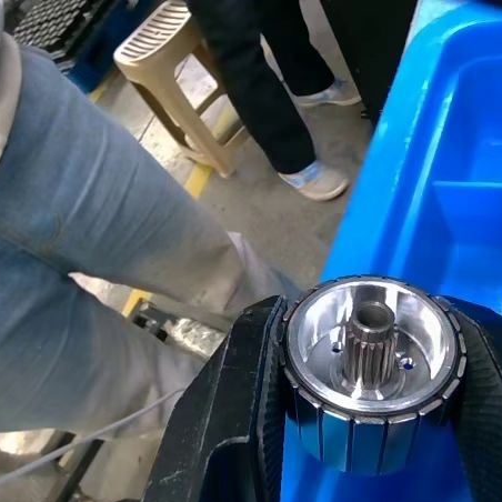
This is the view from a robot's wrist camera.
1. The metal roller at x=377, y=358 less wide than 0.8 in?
nope
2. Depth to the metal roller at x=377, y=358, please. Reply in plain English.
Roughly 3.0 in.
